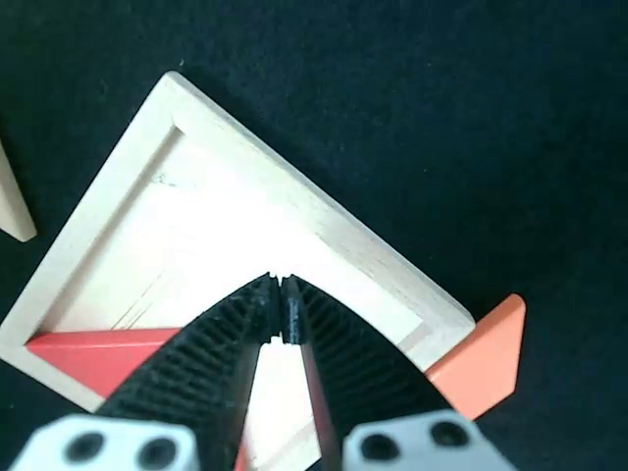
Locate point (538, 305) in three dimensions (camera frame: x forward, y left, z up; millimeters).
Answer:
(153, -79, -26)

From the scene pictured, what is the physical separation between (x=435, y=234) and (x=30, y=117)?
0.131m

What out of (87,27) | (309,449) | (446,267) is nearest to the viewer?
(87,27)

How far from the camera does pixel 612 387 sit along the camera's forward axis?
0.165 m

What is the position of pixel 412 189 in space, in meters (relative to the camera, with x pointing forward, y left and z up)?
(0.140, -0.033, 0.012)

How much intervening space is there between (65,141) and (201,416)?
0.100 metres

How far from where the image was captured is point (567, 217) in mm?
141

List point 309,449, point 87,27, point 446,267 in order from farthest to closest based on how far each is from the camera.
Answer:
point 309,449, point 446,267, point 87,27

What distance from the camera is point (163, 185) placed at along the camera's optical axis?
0.462 ft

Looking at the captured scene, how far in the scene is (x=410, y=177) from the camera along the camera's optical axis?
0.138m

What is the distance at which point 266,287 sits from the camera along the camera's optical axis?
0.404 feet

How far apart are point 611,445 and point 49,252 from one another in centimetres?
22.3

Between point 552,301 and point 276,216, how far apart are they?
9.8cm

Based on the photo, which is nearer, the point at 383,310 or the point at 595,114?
the point at 595,114

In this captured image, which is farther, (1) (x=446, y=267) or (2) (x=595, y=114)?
(1) (x=446, y=267)

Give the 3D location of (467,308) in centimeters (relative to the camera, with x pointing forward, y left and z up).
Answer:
(15.5, -5.5, -2.8)

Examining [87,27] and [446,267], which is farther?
[446,267]

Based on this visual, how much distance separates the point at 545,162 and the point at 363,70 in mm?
61

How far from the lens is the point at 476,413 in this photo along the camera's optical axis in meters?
0.160

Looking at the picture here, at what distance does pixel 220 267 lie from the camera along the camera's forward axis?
0.151 m

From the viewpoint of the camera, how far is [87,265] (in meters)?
0.152

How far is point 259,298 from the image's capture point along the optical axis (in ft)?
0.388

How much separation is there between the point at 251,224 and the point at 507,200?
0.081 meters
